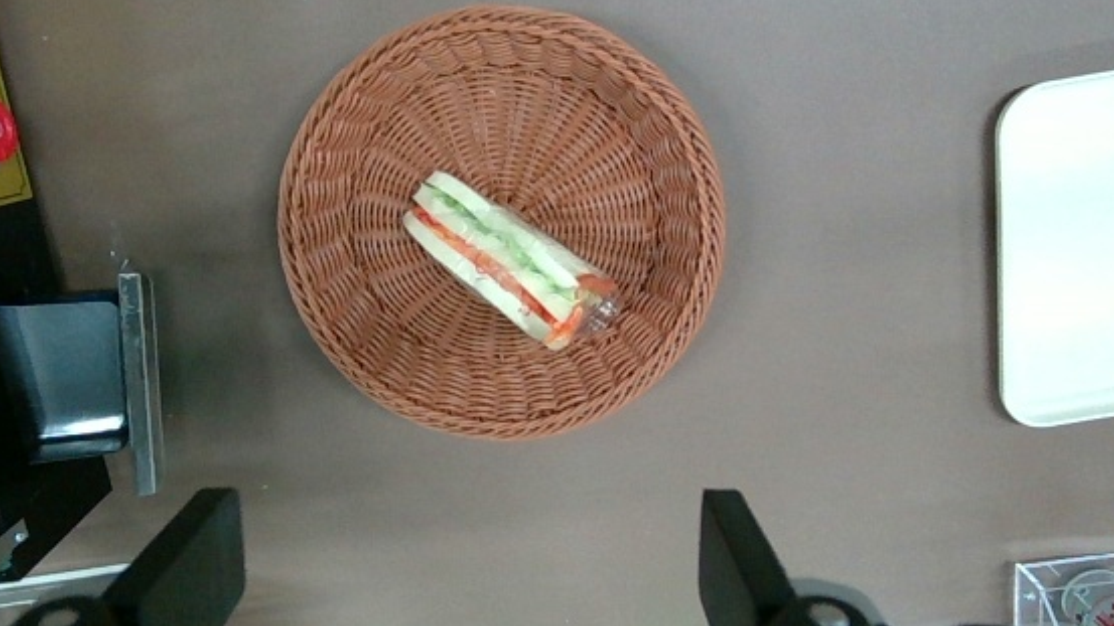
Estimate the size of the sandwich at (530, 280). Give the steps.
Physical size ≈ 16.6 cm
Edges: (414, 201), (602, 329)
Size in the image = √((602 − 414)² + (329 − 201)²) = 227 px
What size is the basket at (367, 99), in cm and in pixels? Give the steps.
Physical size ≈ 29.4 cm
Edges: (293, 296), (712, 149)
Size in the image = √((712 − 293)² + (296 − 149)²) = 444 px
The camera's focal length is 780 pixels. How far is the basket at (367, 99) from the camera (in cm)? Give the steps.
Depth = focal length × physical size ÷ size in the image = 780 × 29.4 ÷ 444 = 51.6 cm
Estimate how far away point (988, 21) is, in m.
0.529
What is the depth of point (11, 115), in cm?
51.8
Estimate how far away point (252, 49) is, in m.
0.537
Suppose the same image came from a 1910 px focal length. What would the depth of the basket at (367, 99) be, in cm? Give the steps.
Depth = focal length × physical size ÷ size in the image = 1910 × 29.4 ÷ 444 = 126.5 cm
